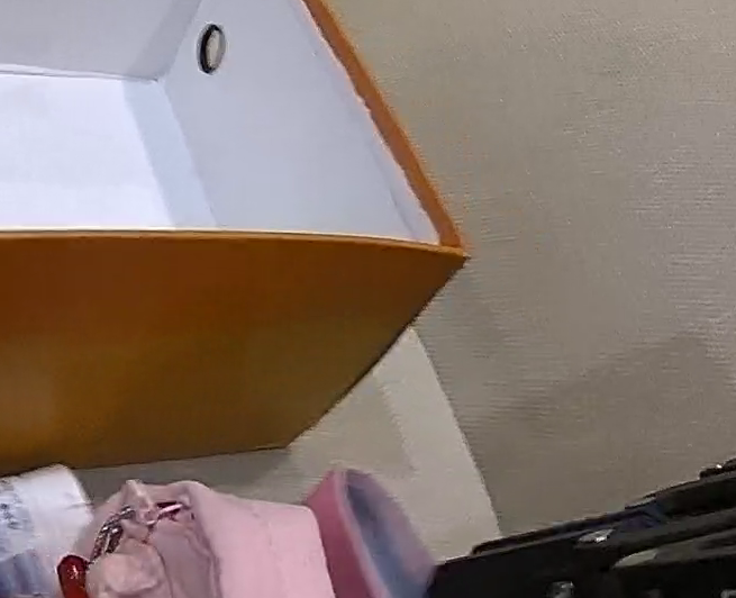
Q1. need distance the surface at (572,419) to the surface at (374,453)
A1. Approximately 96 millimeters.

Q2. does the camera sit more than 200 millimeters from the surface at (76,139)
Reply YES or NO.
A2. YES

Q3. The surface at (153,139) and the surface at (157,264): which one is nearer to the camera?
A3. It's the surface at (157,264).

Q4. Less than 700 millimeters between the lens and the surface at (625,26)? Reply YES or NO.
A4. YES

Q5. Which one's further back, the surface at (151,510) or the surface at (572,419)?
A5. Probably the surface at (572,419).

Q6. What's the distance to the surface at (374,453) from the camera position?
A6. Looks like 357 millimeters.

